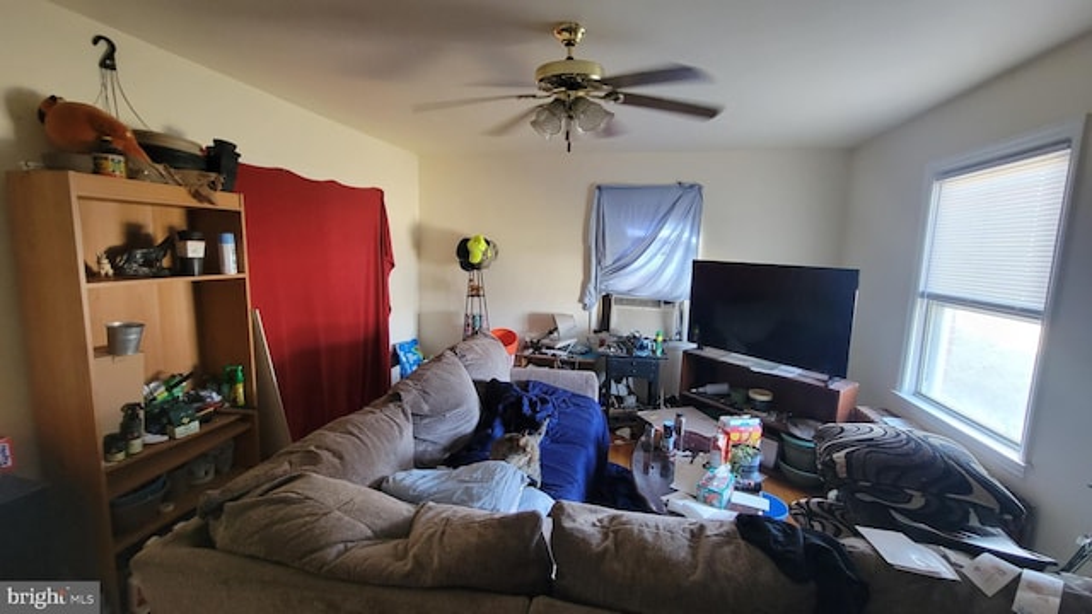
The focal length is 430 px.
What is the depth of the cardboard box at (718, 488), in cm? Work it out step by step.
Edge pixels: (722, 464), (722, 508)
True span ≈ 18.9 cm
Apparent span = 508 - 464 = 44 px
Depth = focal length * true span / apparent span = 430 * 18.9 / 44 = 184.7 cm
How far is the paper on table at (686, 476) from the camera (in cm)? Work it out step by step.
Edge pixels: (693, 458), (693, 495)
True span ≈ 17.4 cm
Apparent span = 495 - 458 = 37 px
Depth = focal length * true span / apparent span = 430 * 17.4 / 37 = 202.2 cm
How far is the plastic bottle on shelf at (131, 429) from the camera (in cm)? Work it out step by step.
Edge pixels: (131, 402), (131, 455)
True span ≈ 19.7 cm
Apparent span = 455 - 402 = 53 px
Depth = focal length * true span / apparent span = 430 * 19.7 / 53 = 159.8 cm
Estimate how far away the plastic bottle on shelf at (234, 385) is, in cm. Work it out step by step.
Edge pixels: (233, 364), (236, 407)
True span ≈ 20.6 cm
Apparent span = sqrt((236 - 233)^2 + (407 - 364)^2) = 43 px
Depth = focal length * true span / apparent span = 430 * 20.6 / 43 = 206.0 cm
